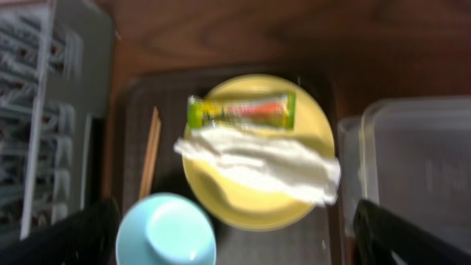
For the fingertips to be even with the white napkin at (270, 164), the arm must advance 17.3 cm.
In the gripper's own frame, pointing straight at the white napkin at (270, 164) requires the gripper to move down.
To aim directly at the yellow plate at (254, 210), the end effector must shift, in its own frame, down.
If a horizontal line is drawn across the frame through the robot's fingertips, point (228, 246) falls below it.
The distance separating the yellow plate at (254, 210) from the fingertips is 21.6 cm.
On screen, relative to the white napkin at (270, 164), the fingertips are lower.
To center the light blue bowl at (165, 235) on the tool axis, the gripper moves 9.0 cm left and 18.3 cm down.
